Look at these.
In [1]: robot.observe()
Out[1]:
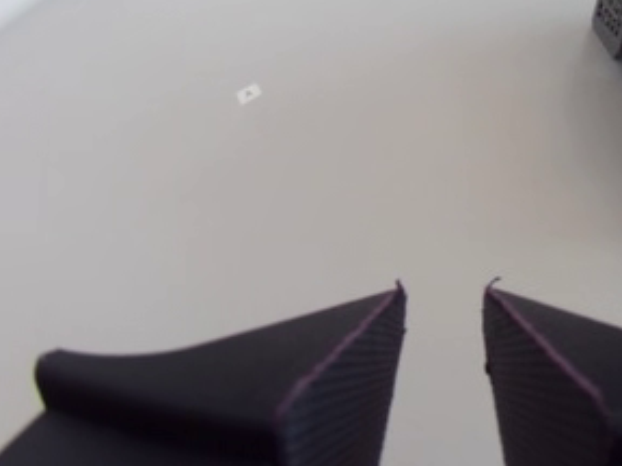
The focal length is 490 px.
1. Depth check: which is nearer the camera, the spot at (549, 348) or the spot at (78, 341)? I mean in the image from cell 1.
It looks like the spot at (549, 348) is nearer.
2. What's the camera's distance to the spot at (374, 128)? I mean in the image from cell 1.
The camera is 32.6 cm from the spot at (374, 128).
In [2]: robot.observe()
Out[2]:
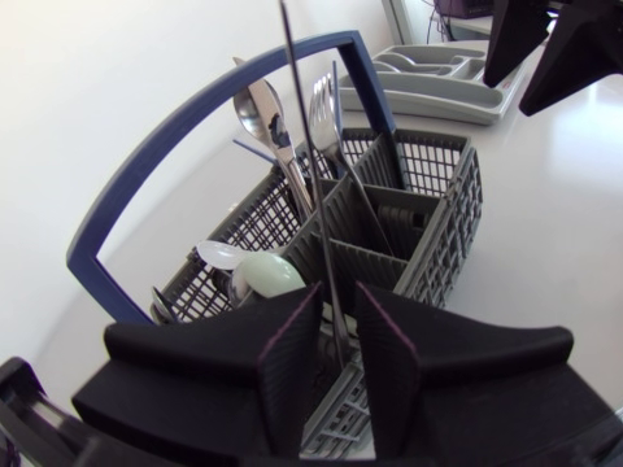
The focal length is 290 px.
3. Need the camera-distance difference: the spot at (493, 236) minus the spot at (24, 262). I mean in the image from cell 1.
Close to -8.1 cm.
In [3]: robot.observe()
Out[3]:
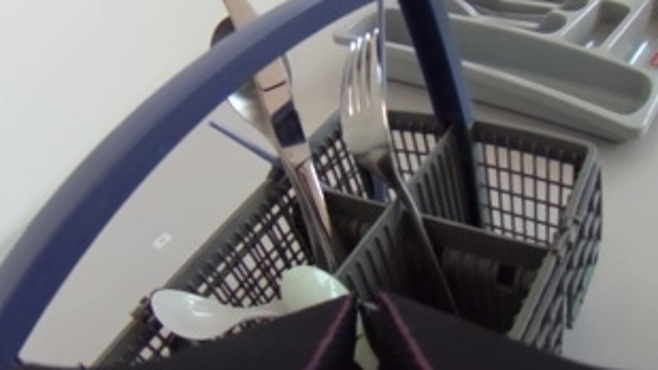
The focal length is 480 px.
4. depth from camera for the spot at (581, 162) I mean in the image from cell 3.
19.7 cm.
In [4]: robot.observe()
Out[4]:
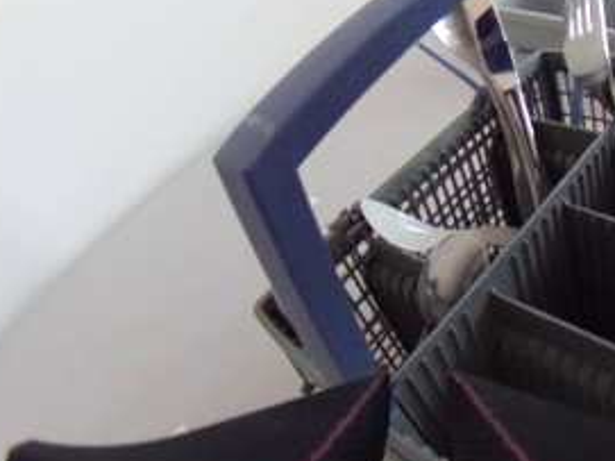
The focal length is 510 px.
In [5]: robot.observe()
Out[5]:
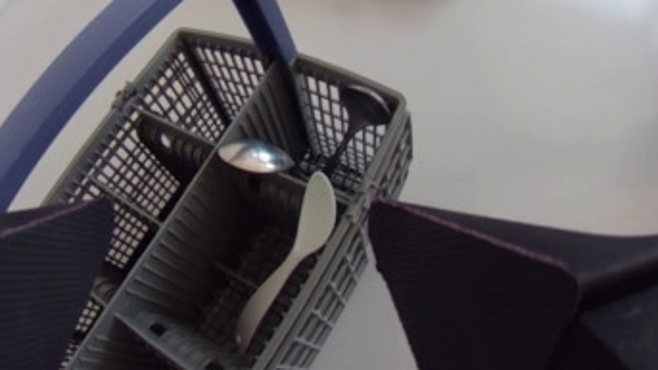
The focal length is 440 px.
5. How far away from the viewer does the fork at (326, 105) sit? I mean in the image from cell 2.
It's roughly 19.2 cm from the lens.
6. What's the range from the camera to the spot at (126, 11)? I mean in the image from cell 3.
61.9 cm from the camera.
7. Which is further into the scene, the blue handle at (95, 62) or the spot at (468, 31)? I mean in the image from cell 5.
The spot at (468, 31).
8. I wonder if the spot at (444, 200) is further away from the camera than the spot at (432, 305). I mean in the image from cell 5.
Yes.
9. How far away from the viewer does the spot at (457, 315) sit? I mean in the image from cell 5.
That's 7.8 cm.
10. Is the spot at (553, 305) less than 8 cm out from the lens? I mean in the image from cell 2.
No.
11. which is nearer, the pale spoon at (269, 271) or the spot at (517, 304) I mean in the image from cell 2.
Pretty sure it's the pale spoon at (269, 271).
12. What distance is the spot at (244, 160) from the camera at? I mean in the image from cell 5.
Roughly 20.3 cm from the viewpoint.
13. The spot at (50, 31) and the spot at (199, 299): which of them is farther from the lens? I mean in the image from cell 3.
The spot at (50, 31) sits farther back.
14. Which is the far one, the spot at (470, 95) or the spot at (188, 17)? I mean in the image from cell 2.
The spot at (188, 17), it's more distant.
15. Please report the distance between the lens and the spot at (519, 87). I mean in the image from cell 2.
That's 39.9 cm.
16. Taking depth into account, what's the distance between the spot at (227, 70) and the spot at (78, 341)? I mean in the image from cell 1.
They're about 24.0 cm apart.
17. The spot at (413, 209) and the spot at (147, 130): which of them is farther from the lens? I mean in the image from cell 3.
The spot at (413, 209), it's more distant.
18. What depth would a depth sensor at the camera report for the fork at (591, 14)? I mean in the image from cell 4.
About 18.4 cm.
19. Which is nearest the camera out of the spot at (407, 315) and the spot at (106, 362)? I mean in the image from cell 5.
The spot at (407, 315) is closer to the camera.
